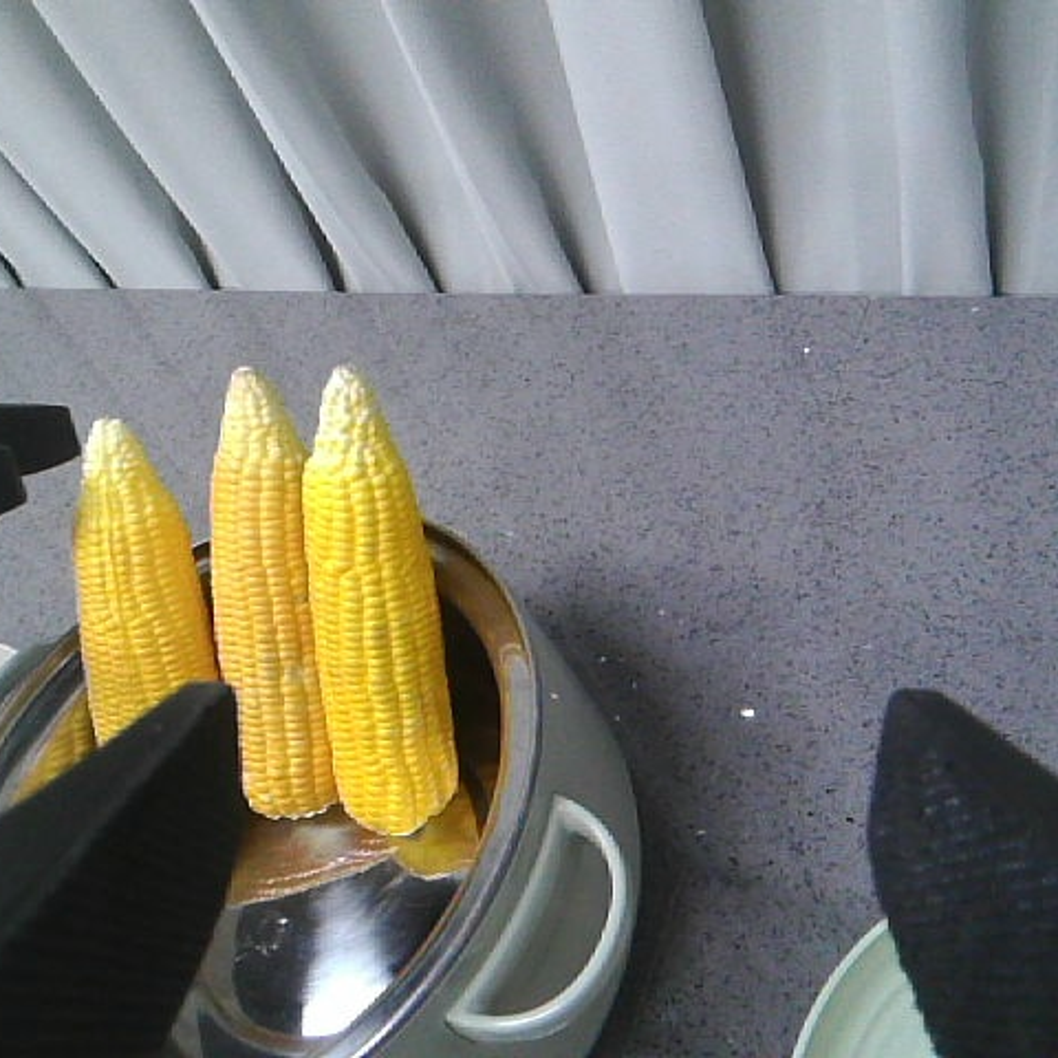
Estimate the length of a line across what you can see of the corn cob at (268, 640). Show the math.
Physical size: about 17.7 cm
Endpoints: (246, 368), (283, 816)
Size in the image = sqrt((283 - 246)^2 + (816 - 368)^2) = 450 px
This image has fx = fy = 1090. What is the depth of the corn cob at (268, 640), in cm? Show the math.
Depth = focal length * physical size / size in the image = 1090 * 17.7 / 450 = 42.9 cm
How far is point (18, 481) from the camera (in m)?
0.377
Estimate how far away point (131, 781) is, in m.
0.091
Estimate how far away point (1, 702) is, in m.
0.434
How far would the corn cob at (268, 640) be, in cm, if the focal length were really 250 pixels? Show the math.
Depth = focal length * physical size / size in the image = 250 * 17.7 / 450 = 9.8 cm
